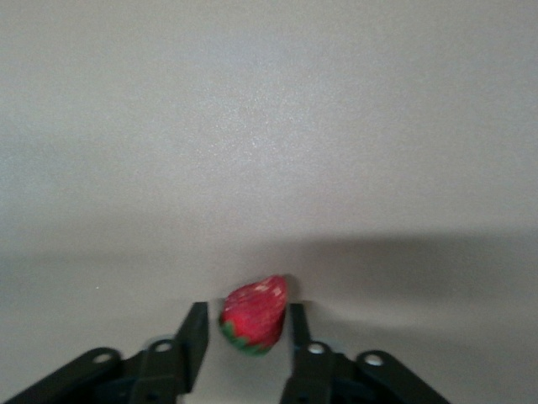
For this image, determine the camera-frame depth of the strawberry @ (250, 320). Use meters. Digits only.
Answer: 0.135
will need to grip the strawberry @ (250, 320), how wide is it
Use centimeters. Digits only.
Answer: 2.7
